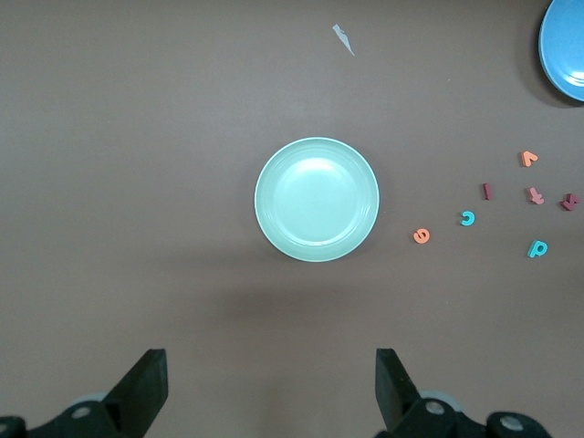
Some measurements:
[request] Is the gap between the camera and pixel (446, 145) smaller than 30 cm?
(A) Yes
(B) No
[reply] (B) No
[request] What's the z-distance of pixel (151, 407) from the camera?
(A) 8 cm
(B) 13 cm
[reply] (B) 13 cm
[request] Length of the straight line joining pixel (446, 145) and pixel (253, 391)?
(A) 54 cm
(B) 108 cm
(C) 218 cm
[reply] (A) 54 cm
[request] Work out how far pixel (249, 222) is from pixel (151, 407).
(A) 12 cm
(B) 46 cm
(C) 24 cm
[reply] (B) 46 cm
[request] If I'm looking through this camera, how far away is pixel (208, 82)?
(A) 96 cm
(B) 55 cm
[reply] (B) 55 cm
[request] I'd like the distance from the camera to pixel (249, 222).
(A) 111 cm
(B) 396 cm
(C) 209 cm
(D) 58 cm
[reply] (D) 58 cm
